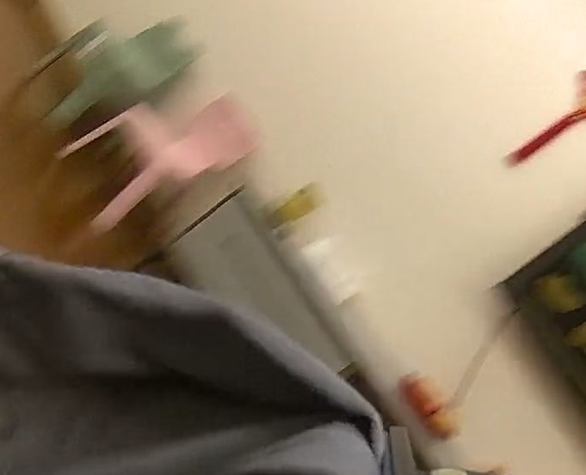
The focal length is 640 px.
- I want to know how far the green chair at pixel column 129, row 68 is from the camera. I need it in m. A rough figure will do. Reply in plain English.
- In camera coordinates, the green chair at pixel column 129, row 68 has a depth of 2.1 metres.
- Checking: how far is the pink chair at pixel column 189, row 141 from my camera right now? I need it in m. A rough figure will do. Reply in plain English.
- From the viewpoint of this photo, the pink chair at pixel column 189, row 141 is 2.1 metres away.
